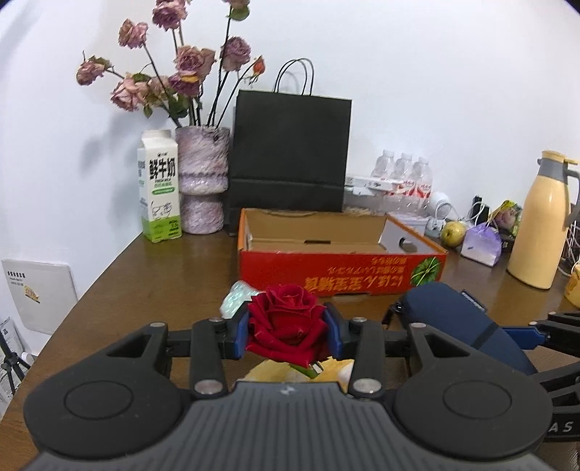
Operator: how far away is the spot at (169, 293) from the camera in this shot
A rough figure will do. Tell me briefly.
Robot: The depth of the spot at (169, 293) is 0.36 meters.
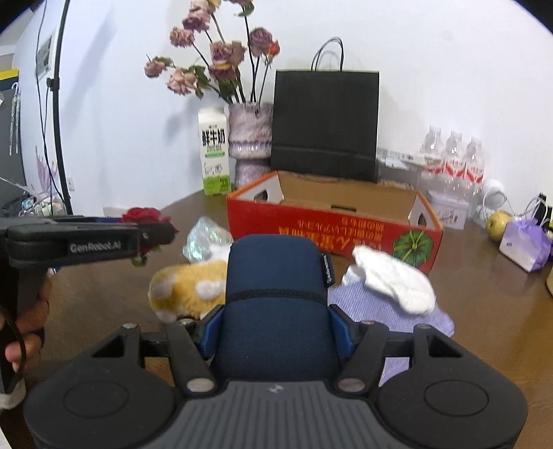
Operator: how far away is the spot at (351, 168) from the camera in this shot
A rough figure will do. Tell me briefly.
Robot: The depth of the spot at (351, 168) is 0.55 meters.
